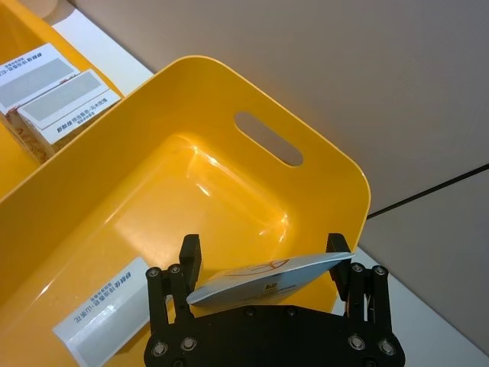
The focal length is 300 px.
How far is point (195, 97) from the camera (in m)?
0.290
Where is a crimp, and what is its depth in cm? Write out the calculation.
Location: (267, 278)
Edges: (187, 297), (336, 265)
Size in pixels = sqrt((336 - 187)^2 + (297 - 265)^2) = 152 px
Physical size: about 7.2 cm
Depth = focal length * physical size / size in pixels = 300 * 7.2 / 152 = 14.2 cm
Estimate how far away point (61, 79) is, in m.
0.221
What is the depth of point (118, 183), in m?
0.295
